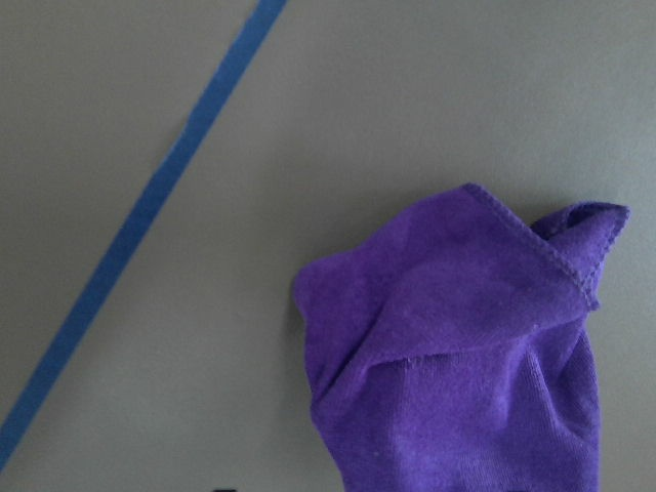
[request] What's the difference between how far the point at [309, 399] is and how far the point at [88, 81] is from the camera? Tell me briefly.
[reply] 3.7 centimeters farther.
[request] How far does the point at [89, 427] lie from the point of view of this shot? Tell me briefly.
[reply] Looks like 21.1 centimeters.
[request] I'd like the distance from the camera to the point at [272, 211]. Answer in a sentence.
[reply] It's about 20.8 centimeters away.
[request] The point at [462, 246] is how far from the camera? Tell me briefly.
[reply] 19.6 centimeters.
[request] Depth estimate for the point at [166, 382], please. Answer in a sentence.
[reply] It's about 21.3 centimeters away.
[request] What's the distance from my viewpoint to the point at [145, 94]? Tell me briefly.
[reply] Estimated at 19.3 centimeters.
